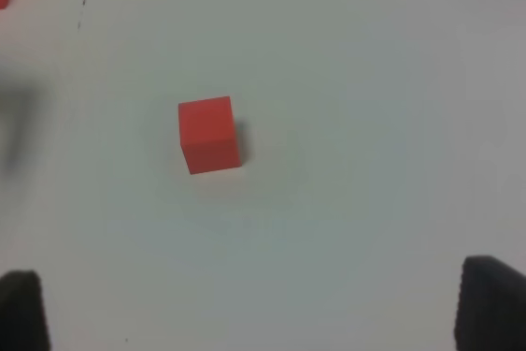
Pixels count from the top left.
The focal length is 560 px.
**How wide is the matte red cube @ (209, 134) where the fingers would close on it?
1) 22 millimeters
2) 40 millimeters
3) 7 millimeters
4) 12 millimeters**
2

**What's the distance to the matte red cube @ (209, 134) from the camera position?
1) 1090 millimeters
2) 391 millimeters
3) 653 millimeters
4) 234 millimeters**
2

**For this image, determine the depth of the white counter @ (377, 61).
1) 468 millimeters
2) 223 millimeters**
1

